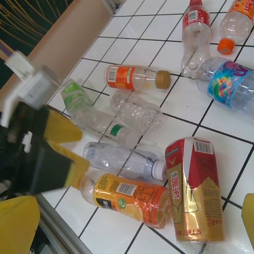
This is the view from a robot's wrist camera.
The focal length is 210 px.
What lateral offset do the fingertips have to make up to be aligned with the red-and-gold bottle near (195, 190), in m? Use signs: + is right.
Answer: +0.075
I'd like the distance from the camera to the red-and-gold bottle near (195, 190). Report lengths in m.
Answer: 0.273
